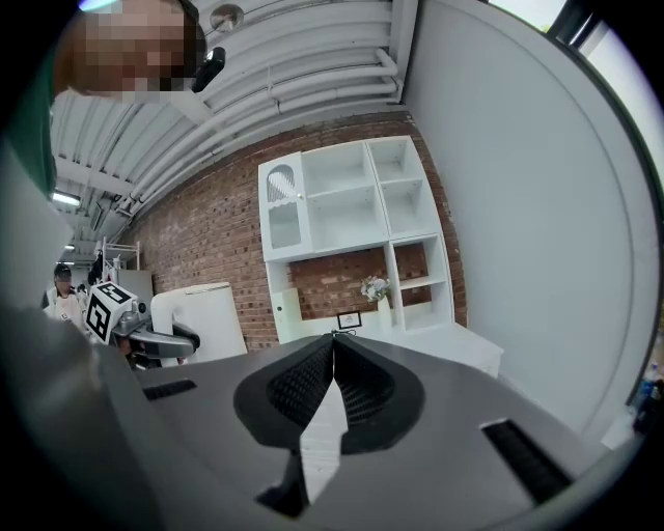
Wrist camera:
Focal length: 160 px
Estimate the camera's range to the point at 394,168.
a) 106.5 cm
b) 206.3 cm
a
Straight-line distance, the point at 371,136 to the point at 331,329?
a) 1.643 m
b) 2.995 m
a
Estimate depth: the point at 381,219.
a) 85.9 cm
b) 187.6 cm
a
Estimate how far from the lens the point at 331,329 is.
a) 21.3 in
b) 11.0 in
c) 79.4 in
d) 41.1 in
d
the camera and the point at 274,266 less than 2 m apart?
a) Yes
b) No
a
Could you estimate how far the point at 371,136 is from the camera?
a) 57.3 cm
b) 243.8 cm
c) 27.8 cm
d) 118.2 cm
d
